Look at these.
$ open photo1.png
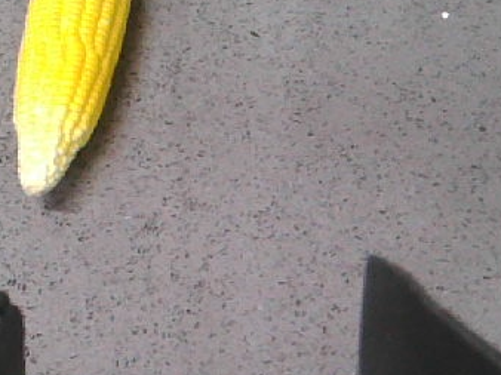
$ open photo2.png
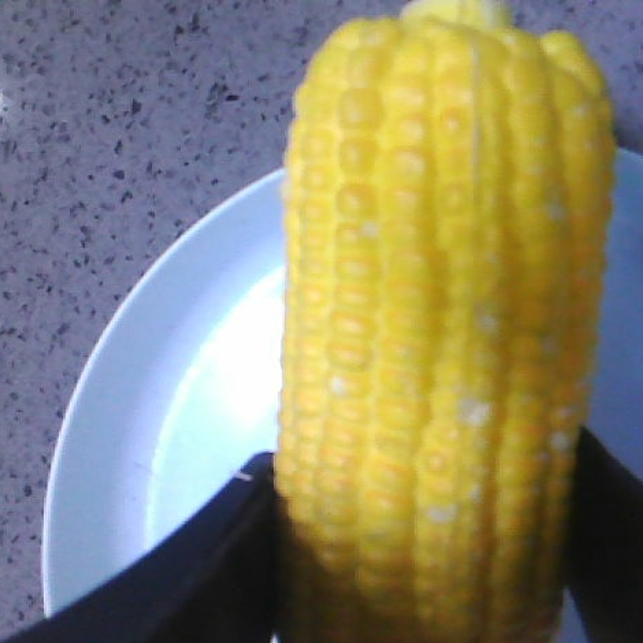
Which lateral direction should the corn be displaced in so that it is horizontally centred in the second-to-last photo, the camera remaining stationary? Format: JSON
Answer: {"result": "right"}
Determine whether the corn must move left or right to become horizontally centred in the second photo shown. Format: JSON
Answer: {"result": "left"}
